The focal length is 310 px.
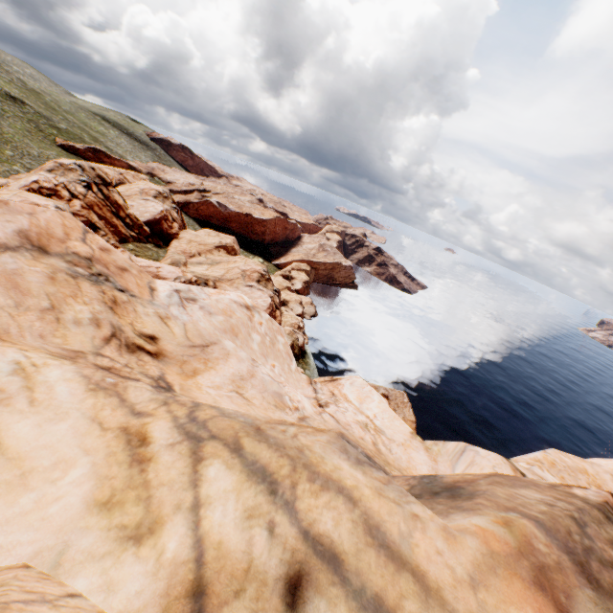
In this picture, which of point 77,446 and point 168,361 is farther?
point 168,361

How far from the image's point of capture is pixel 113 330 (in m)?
8.10

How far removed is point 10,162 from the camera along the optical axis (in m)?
41.9

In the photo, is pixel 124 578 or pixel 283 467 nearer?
pixel 124 578

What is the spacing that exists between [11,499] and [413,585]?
490 cm

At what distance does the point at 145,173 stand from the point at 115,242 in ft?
147

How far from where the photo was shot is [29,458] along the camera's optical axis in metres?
4.17

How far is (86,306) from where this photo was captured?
314 inches

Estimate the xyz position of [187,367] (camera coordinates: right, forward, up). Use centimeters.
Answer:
(-348, 895, -178)

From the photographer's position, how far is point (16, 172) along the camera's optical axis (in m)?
40.8

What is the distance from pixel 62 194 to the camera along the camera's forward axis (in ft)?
121

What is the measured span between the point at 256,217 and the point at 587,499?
8055 cm

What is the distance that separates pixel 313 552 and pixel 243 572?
2.81ft

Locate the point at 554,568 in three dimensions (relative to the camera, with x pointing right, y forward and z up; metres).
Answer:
(3.36, 4.16, -3.56)

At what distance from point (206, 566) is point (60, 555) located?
1.56 m

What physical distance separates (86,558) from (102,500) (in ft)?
2.35

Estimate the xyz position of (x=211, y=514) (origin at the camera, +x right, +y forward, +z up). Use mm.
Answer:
(-1245, 4004, -2721)

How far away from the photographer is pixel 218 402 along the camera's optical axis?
7.67 m

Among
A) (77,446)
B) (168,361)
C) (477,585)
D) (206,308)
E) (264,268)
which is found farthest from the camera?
(264,268)

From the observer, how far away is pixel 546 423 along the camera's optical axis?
200 ft

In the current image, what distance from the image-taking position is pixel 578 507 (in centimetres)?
534

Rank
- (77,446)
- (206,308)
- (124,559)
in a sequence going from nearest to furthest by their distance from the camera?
(124,559), (77,446), (206,308)

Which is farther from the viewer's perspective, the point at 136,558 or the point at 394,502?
the point at 394,502
